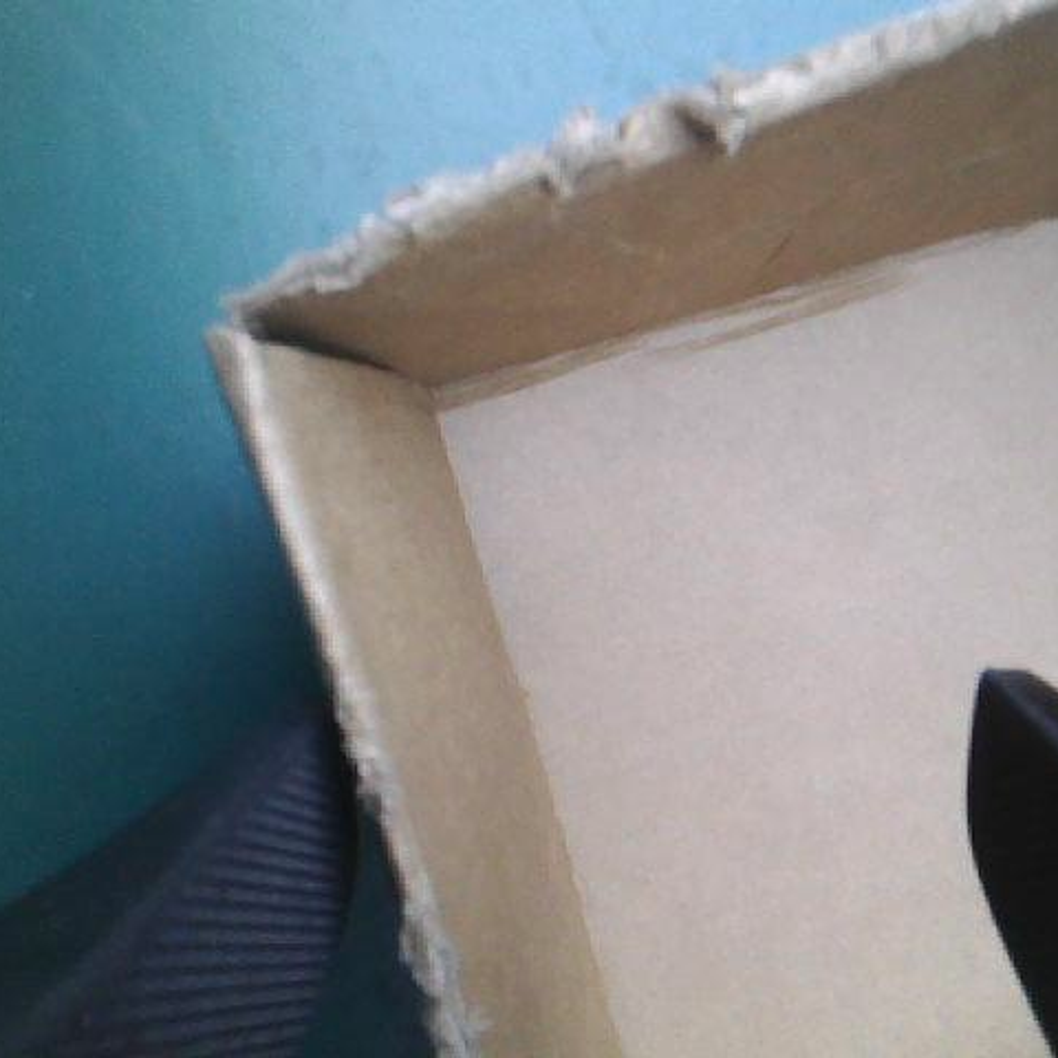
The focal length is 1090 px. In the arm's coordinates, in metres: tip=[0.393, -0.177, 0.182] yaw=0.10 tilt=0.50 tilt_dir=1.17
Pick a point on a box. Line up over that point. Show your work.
Box: pixel (873, 373)
Where the gripper would land: (546, 680)
Gap right in the picture ~ 0.063 m
Gap up in the picture ~ 0.056 m
Picture right, in the arm's axes = (cos(yaw), sin(yaw)) = (cos(0.10), sin(0.10)) = (0.995, 0.100)
Picture up, in the arm's axes = (-sin(yaw), cos(yaw)) = (-0.100, 0.995)
Move = gap right * picture right + gap up * picture up = 0.063 * (0.995, 0.100) + 0.056 * (-0.100, 0.995) = (0.057, 0.062) m
New position = tip + move = (0.393, -0.177) + (0.057, 0.062) = (0.450, -0.115) m
Length of the move = sqrt(0.057**2 + 0.062**2) = 0.084 m
Lined up before moving (within 0.02 m)? 0.084 >= 0.02, so no
